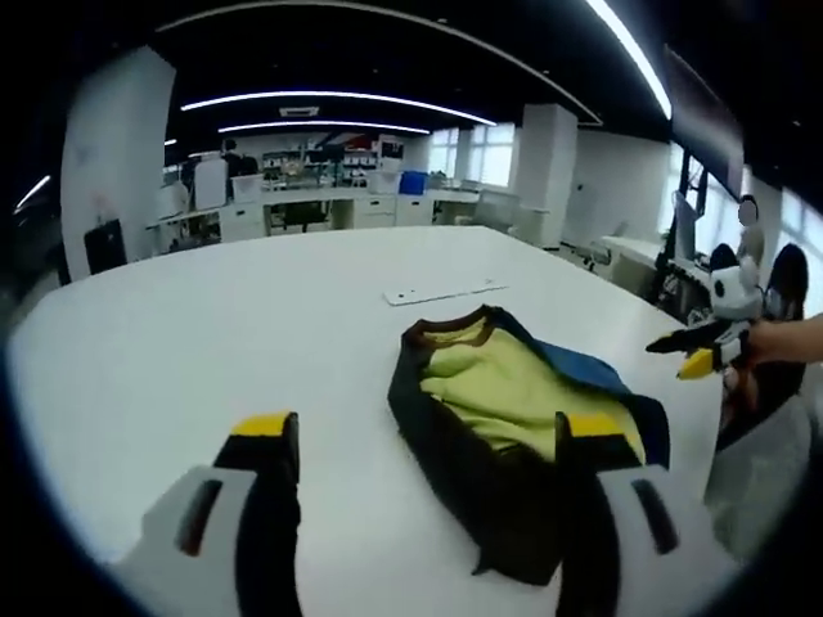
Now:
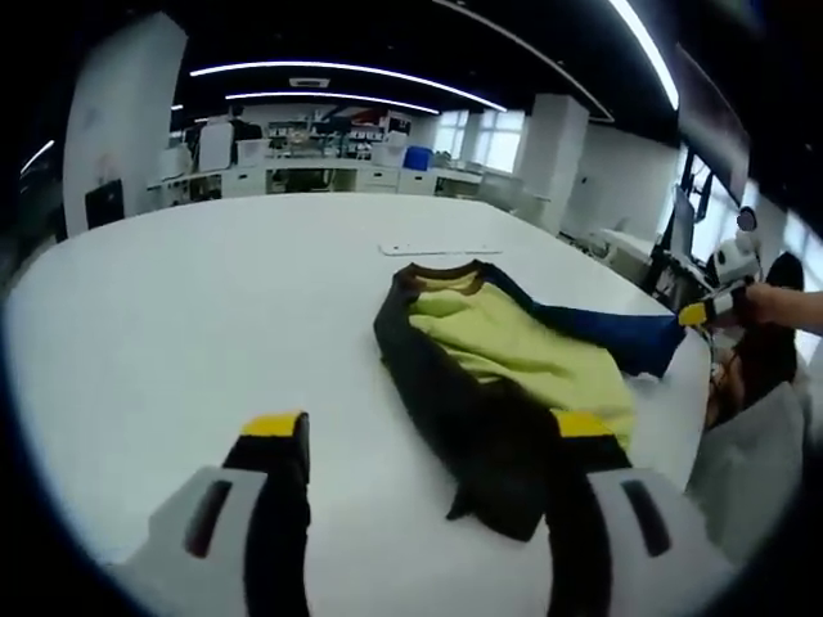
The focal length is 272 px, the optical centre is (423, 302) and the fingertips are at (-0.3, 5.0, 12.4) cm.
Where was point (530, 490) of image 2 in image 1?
[548, 537]
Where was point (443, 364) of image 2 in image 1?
[457, 431]
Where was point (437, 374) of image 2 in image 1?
[452, 440]
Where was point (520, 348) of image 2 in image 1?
[534, 403]
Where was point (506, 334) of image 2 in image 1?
[518, 388]
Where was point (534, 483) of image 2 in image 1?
[552, 530]
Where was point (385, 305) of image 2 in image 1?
[396, 372]
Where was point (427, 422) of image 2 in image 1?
[447, 490]
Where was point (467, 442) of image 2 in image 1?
[486, 506]
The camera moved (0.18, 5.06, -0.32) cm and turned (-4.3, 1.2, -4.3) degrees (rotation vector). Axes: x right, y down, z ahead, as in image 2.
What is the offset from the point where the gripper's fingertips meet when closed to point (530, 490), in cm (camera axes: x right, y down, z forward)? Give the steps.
Same point in image 1: (548, 537)
Lens distortion: too large to triangulate
Depth by eye ≈ 13.7 cm
Right of the camera ≈ 7.1 cm
Down from the camera ≈ 12.4 cm
Offset = (right, down, depth) - fingertips = (7.1, 12.4, 13.7) - (-0.3, 5.0, 12.4) = (7.4, 7.4, 1.3) cm
Would the fingertips close on that exact spot? no
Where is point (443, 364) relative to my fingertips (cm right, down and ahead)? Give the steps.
Same point in image 1: (457, 431)
Lens distortion: too large to triangulate
Depth by eye ≈ 23.0 cm
Right of the camera = (x - centre x) × depth / focal length = (443 - 423) × 23.0 / 272 = 1.7 cm
Down from the camera = (y - centre y) × depth / focal length = (364 - 302) × 23.0 / 272 = 5.2 cm
Offset = (right, down, depth) - fingertips = (1.7, 5.2, 23.0) - (-0.3, 5.0, 12.4) = (2.0, 0.2, 10.6) cm
Would the fingertips close on that exact spot? no
